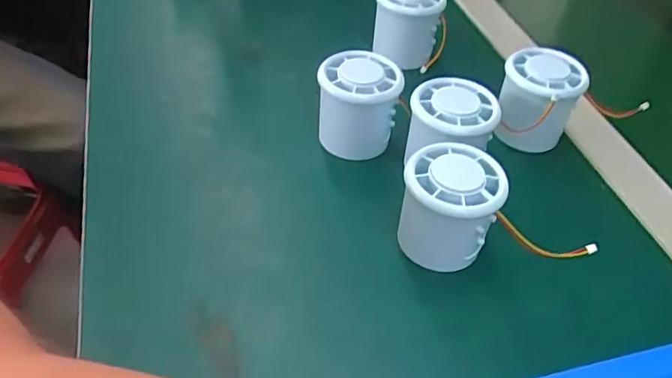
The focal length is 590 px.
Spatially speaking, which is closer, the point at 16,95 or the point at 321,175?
the point at 321,175

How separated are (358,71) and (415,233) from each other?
12.6 centimetres

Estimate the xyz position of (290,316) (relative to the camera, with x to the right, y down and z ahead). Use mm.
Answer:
(-25, 70, 324)

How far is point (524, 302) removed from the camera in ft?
1.10

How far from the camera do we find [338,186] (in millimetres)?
394

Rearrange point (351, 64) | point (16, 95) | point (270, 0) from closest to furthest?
1. point (351, 64)
2. point (270, 0)
3. point (16, 95)

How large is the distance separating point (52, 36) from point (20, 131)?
0.28 meters

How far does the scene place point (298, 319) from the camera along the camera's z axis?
0.32 metres

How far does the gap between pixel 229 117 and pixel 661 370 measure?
316mm

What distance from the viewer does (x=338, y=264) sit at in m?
0.35

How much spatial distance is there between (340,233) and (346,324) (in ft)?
0.20

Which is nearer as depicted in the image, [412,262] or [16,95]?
[412,262]

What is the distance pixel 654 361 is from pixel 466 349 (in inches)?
3.59

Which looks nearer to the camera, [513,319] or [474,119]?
[513,319]

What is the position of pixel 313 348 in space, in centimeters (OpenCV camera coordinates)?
(-1.2, 8.6, 31.6)

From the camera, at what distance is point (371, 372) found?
1.035ft

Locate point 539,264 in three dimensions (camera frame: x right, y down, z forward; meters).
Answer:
(0.120, 0.044, 0.346)

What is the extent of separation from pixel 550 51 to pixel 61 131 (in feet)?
2.02

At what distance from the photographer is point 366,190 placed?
39.8 centimetres

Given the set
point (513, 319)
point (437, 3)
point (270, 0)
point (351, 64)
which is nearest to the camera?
point (513, 319)

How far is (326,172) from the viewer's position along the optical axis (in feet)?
1.32

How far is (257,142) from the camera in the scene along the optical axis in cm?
42.4

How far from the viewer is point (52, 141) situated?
759 mm
